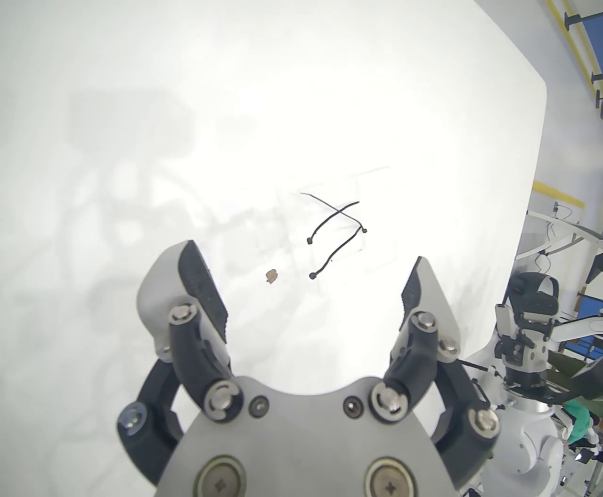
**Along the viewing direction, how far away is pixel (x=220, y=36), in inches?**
6.1

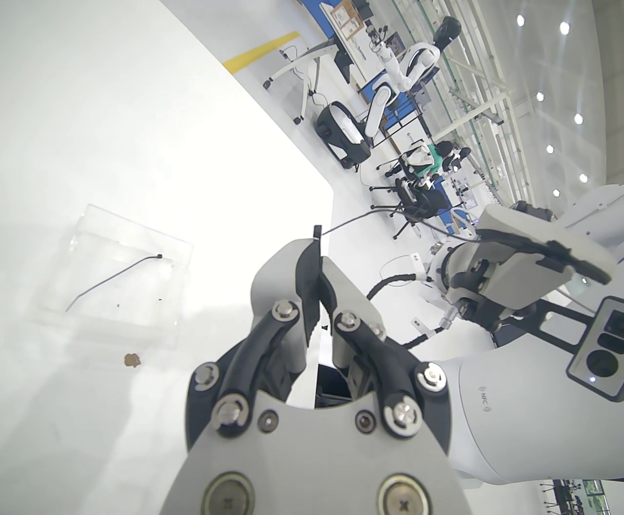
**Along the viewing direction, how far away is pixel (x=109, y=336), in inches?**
7.7

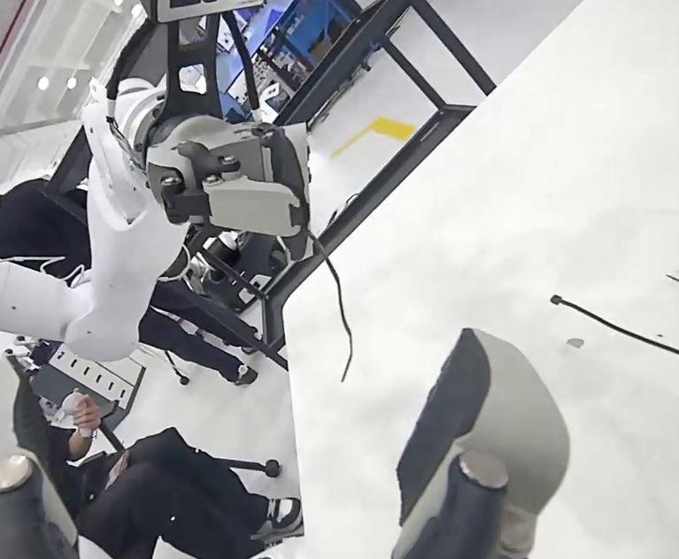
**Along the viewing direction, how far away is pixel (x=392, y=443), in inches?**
14.0

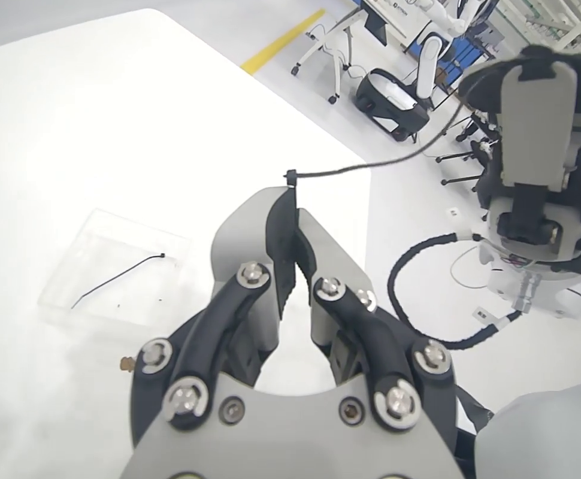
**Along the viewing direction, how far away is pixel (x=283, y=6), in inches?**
124.9

